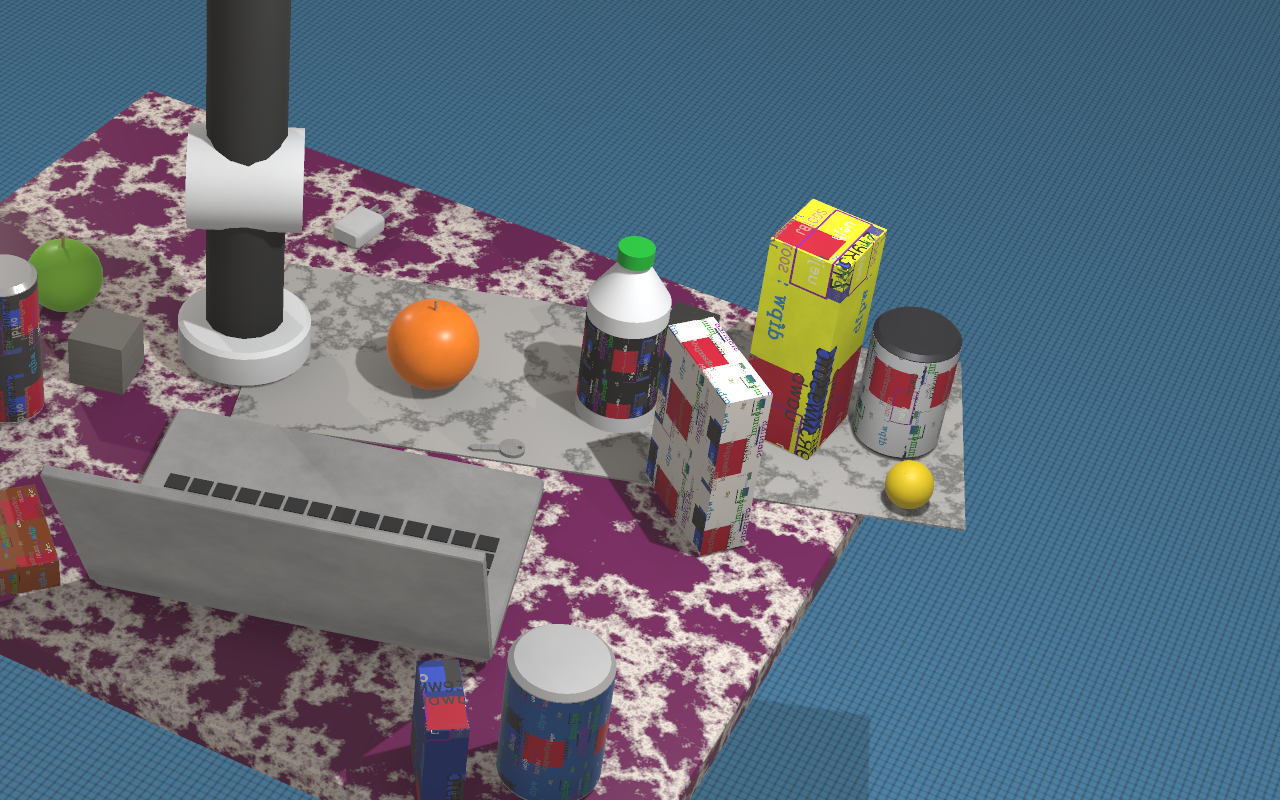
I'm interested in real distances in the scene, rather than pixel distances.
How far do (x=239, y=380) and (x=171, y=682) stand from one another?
335mm

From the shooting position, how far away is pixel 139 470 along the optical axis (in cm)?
183.5

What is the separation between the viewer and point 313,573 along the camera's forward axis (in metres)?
1.620

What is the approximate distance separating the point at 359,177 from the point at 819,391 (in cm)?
54.5

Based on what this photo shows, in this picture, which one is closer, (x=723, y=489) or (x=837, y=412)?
(x=723, y=489)

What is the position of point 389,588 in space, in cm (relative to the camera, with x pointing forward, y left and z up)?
(161.6, 17.4, -13.1)

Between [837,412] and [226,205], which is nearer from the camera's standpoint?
[226,205]

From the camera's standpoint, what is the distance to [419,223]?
7.028 ft

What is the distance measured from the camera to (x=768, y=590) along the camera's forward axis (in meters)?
1.809

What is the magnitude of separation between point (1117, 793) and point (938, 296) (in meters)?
1.005

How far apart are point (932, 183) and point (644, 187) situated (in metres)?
0.486

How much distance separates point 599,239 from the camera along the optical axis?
11.805 ft

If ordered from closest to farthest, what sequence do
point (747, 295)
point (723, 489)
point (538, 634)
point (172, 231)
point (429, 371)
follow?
point (538, 634) < point (723, 489) < point (429, 371) < point (172, 231) < point (747, 295)

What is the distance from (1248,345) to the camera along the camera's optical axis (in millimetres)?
3575

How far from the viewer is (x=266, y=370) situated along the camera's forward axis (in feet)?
6.295

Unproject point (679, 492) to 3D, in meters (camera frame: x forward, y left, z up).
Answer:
(1.840, -0.031, -0.073)

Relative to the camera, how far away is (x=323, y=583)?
64.32 inches
